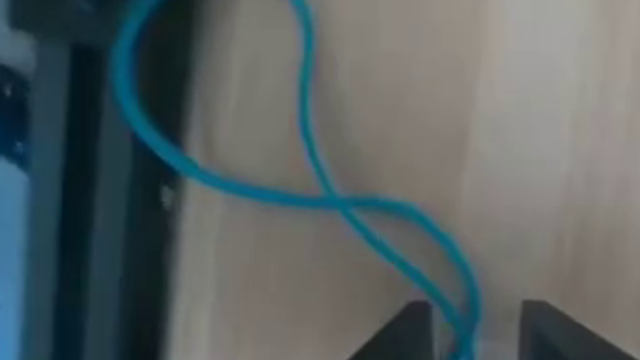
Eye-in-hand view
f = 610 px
How far off is the black frame rail seen at (x=89, y=183) from whoever took this picture? around 4.4 inches
I want to know how far the spot at (x=482, y=59) is from the camera. around 4.1 inches
I'd like the distance from the camera to the spot at (x=301, y=311). around 4.4 inches
In three-dimensional space, how far apart are the black frame rail seen at (x=89, y=183) and the spot at (x=338, y=225)? around 1.7 inches
I'd like to know the distance between the spot at (x=301, y=311) and the spot at (x=565, y=4). around 2.8 inches
how far the spot at (x=187, y=313) from the spot at (x=482, y=59) around 2.7 inches
What's the distance to the spot at (x=478, y=268) from the camera position? around 4.2 inches
The spot at (x=565, y=4) — depth? around 4.0 inches
